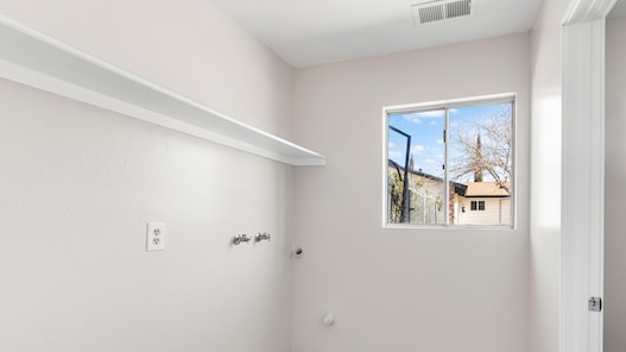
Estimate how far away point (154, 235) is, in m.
1.456
